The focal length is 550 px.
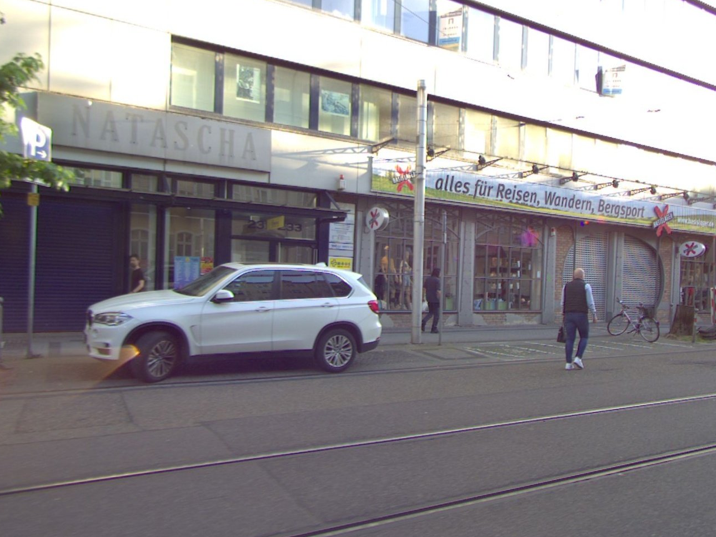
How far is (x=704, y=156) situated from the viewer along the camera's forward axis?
23.2 metres

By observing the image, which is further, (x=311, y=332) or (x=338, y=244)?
(x=338, y=244)

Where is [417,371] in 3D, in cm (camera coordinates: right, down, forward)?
(96, 159, 871)

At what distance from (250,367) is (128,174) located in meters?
7.58

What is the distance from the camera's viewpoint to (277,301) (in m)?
8.68

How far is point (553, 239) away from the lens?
19544 millimetres

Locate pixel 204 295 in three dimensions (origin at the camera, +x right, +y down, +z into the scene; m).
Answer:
(-2.30, 0.39, 8.16)

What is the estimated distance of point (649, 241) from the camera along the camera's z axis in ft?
73.1

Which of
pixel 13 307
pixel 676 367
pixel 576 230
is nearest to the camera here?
pixel 676 367

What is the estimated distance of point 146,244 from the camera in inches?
510

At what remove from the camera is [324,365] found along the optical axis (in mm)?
9182

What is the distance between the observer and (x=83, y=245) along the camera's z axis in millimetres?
12304

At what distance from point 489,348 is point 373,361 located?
3.37m

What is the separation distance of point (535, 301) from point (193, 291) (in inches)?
557

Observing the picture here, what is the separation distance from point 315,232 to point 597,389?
29.7 feet

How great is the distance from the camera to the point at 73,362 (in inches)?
331

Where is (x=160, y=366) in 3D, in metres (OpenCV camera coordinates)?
(-2.92, 1.38, 8.06)

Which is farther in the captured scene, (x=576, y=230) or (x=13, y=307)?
(x=576, y=230)

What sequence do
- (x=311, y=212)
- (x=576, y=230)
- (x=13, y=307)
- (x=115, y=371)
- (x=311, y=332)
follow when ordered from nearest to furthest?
(x=115, y=371)
(x=311, y=332)
(x=13, y=307)
(x=311, y=212)
(x=576, y=230)

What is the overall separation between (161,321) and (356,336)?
10.4 feet

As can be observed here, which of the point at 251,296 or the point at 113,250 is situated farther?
the point at 113,250

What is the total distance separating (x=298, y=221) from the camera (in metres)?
15.5

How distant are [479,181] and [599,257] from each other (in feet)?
23.9
